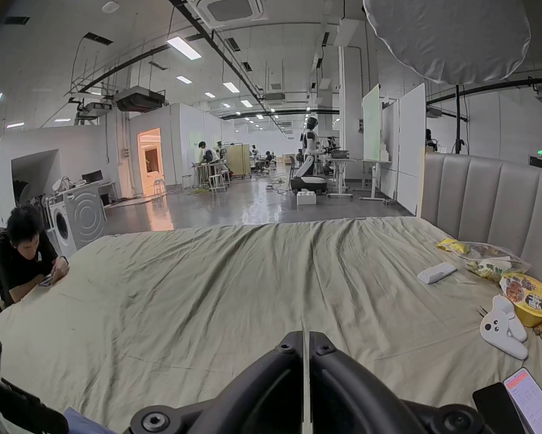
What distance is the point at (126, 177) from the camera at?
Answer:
about 6.40 meters
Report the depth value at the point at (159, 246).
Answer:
about 0.87 meters
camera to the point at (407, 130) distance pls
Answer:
about 2.48 meters
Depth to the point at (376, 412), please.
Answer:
about 0.04 meters
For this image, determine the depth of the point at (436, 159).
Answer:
about 0.76 meters
